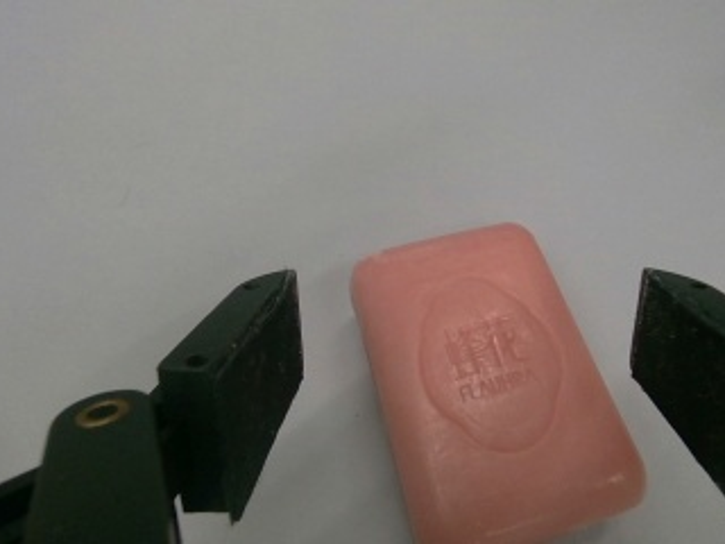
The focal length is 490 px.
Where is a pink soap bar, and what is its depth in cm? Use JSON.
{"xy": [517, 459], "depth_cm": 10.6}
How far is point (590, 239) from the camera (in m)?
0.167
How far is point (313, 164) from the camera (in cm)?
18.1
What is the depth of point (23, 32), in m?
0.217
